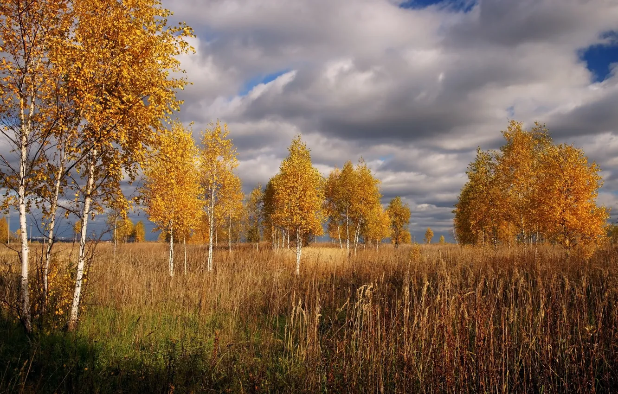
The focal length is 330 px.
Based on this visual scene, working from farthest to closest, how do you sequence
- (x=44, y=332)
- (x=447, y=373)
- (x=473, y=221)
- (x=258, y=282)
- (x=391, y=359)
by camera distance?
(x=473, y=221), (x=258, y=282), (x=44, y=332), (x=391, y=359), (x=447, y=373)

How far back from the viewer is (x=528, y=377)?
4.11m

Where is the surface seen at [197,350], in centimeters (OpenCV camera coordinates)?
(-191, 262, 558)

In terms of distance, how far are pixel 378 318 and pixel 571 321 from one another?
329cm

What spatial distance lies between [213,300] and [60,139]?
4.73m

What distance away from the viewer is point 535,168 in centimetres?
2106

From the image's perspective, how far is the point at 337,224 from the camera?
3884 centimetres

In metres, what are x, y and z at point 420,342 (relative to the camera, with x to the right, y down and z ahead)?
(1.42, 1.87, 4.18)

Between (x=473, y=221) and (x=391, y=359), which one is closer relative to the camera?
(x=391, y=359)

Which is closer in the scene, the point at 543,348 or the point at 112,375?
the point at 543,348

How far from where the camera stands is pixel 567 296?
541cm

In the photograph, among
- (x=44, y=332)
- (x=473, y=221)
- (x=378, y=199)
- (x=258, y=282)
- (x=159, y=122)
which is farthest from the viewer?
(x=378, y=199)

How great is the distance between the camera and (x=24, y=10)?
6.06m

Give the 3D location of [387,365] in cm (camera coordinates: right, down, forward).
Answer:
(98, 210, 405)

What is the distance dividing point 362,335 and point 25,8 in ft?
26.8

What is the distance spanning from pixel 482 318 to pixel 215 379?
11.5 ft

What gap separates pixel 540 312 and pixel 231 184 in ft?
58.2

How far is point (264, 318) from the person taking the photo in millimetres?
7957

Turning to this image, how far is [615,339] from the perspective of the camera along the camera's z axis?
155 inches

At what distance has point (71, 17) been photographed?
6.65m

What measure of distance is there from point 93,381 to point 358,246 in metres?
41.4

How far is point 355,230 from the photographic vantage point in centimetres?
3906

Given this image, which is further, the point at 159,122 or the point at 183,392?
the point at 159,122
